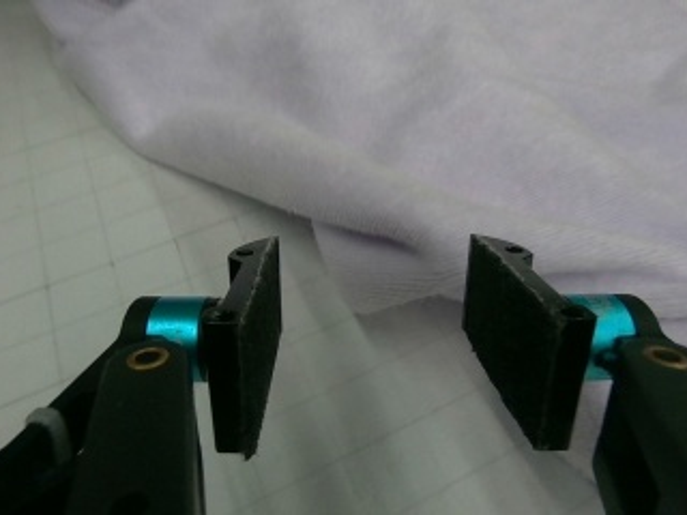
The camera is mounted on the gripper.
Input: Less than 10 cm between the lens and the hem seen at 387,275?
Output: No
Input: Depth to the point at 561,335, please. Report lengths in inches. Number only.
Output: 2.8
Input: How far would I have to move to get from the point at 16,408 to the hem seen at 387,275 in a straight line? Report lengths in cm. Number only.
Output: 12.7
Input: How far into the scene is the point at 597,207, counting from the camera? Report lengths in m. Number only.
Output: 0.186
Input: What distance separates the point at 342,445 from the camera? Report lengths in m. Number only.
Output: 0.136
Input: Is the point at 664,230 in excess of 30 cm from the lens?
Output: No
